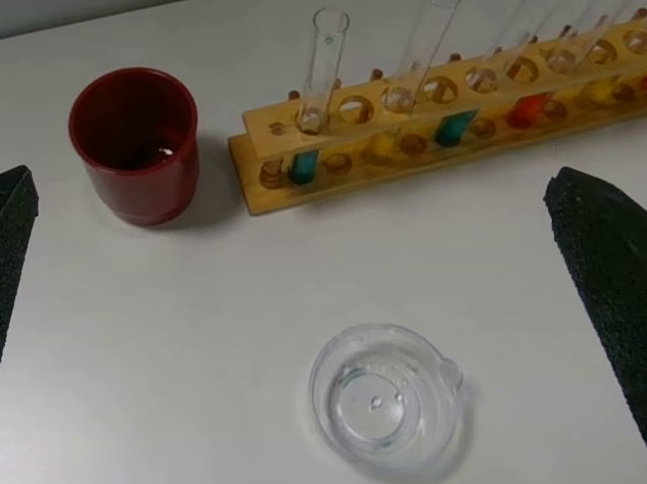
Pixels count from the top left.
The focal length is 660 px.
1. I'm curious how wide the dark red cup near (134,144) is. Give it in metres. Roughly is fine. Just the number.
0.08
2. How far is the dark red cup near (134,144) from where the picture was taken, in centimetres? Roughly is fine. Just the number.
50
